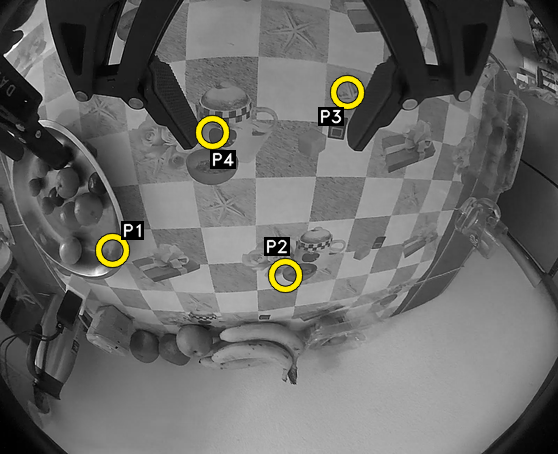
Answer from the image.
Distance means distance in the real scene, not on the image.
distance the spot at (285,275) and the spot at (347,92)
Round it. 10 inches
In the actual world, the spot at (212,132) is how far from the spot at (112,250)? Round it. 8 inches
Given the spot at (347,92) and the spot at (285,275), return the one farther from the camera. The spot at (285,275)
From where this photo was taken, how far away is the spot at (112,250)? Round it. 9 inches
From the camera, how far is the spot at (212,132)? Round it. 8 inches
